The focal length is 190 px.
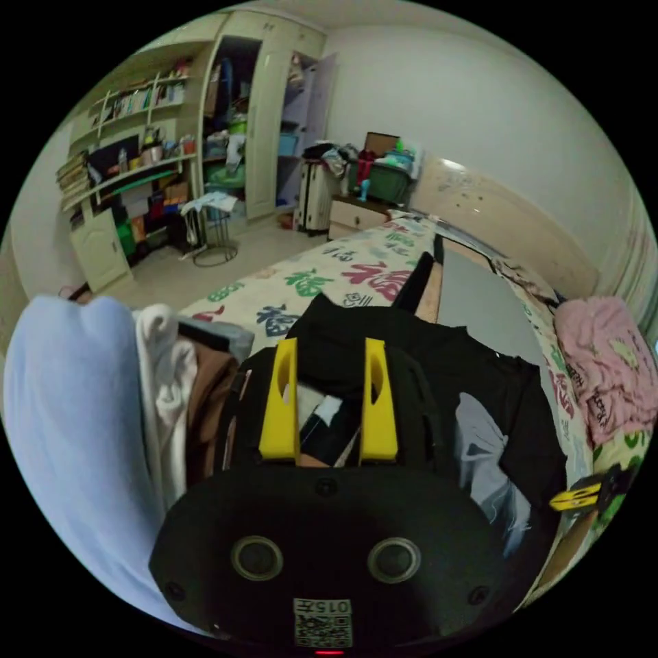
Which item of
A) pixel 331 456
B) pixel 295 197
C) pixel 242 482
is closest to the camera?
pixel 242 482

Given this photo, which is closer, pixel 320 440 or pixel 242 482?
pixel 242 482

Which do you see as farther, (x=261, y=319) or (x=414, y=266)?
(x=414, y=266)

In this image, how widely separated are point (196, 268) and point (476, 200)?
2.448 metres

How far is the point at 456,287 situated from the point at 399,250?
0.930 ft

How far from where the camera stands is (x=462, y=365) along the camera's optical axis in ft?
1.056

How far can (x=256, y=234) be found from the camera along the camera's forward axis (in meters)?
1.862

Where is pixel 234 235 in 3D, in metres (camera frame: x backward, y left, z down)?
(-1.779, 1.049, -1.093)

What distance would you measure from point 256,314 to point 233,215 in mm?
1979

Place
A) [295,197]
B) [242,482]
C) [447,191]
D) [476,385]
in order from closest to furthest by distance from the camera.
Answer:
[242,482], [476,385], [447,191], [295,197]

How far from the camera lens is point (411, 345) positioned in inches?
13.24

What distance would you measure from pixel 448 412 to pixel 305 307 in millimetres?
332

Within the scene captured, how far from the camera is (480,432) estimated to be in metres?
0.233

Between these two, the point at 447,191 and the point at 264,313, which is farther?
the point at 447,191

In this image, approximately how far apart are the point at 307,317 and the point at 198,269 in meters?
1.501

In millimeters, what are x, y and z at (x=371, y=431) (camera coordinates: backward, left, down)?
(-67, -15, 36)

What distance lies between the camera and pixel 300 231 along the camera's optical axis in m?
2.002

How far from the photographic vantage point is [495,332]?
17.55 inches

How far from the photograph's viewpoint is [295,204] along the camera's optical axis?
2.198 m

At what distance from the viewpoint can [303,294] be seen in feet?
1.410

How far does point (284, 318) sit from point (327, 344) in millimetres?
113

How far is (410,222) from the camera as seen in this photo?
1178mm

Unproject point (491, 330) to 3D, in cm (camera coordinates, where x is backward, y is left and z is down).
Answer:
(-44.7, -46.5, -1.8)
